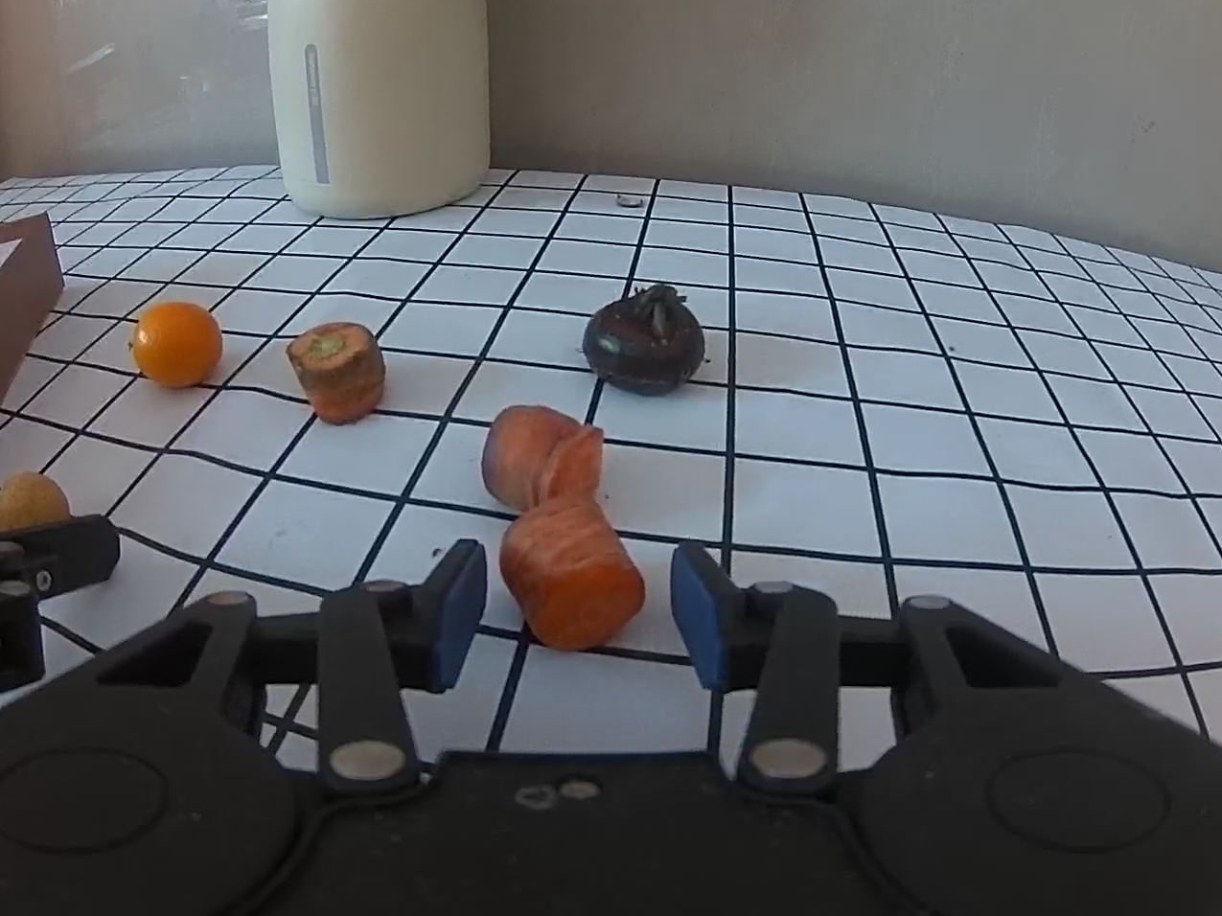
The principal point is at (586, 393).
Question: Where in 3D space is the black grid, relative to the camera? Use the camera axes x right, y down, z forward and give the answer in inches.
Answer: [7.7, 0.8, 9.2]

